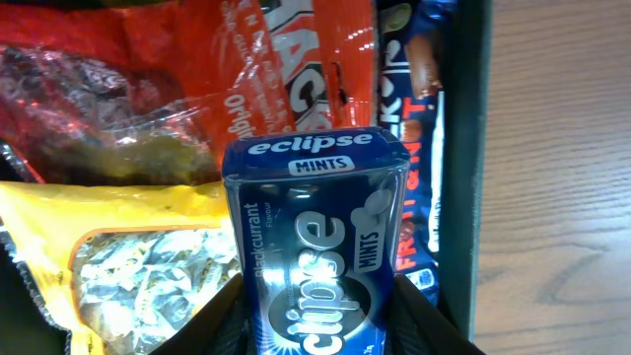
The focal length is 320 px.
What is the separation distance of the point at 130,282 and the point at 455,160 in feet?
0.48

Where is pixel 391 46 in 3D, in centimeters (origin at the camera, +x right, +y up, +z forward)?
(2.8, 4.9, 11.9)

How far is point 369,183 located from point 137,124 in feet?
0.31

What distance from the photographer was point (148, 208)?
0.12 metres

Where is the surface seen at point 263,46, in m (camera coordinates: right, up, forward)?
(-0.018, 0.044, 0.107)

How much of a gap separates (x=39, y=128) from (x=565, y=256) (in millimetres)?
331

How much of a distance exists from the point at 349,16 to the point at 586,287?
296mm

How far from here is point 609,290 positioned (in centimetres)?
26.5

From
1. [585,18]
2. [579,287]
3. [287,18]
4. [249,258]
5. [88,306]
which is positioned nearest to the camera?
[249,258]

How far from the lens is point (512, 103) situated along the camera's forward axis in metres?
0.20

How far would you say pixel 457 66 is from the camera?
12.3 cm

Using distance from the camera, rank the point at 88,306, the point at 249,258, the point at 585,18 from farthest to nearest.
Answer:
the point at 585,18, the point at 88,306, the point at 249,258

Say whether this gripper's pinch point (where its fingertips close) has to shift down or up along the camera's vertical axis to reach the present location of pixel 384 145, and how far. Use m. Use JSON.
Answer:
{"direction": "up", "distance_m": 0.041}

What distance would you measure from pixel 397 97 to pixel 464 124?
29mm

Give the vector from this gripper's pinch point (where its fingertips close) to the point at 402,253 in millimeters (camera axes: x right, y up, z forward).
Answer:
(41, -2, 56)

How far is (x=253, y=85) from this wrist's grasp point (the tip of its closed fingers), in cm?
7.1

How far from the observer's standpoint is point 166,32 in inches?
4.52

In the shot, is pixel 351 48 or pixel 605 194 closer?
pixel 351 48

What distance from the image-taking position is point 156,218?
0.411 feet

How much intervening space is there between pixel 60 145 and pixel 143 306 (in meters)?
0.07

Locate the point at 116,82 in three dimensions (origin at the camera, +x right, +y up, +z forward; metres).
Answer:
(-0.071, 0.034, 0.113)

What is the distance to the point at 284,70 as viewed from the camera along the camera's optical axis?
11.5 centimetres

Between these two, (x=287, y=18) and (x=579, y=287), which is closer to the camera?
(x=287, y=18)

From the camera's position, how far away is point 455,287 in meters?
0.15

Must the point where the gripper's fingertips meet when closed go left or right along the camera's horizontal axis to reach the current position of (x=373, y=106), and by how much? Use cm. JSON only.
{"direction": "right", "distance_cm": 2.3}

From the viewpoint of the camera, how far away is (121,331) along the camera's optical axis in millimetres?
142

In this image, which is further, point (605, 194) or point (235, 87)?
point (605, 194)
